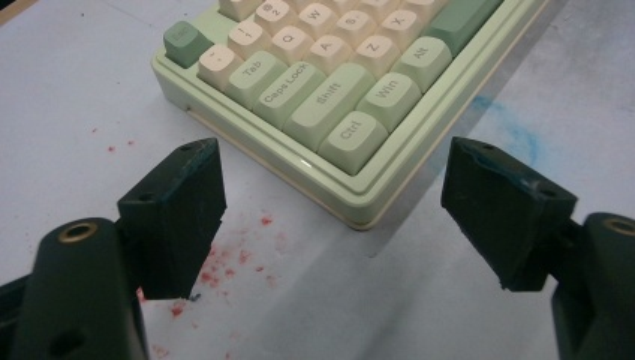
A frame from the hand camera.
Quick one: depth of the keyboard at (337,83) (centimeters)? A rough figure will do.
13 centimeters
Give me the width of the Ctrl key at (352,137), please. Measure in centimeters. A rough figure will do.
2 centimeters
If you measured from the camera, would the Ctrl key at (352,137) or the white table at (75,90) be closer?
the Ctrl key
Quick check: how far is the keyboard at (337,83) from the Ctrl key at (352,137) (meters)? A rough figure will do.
0.03 meters
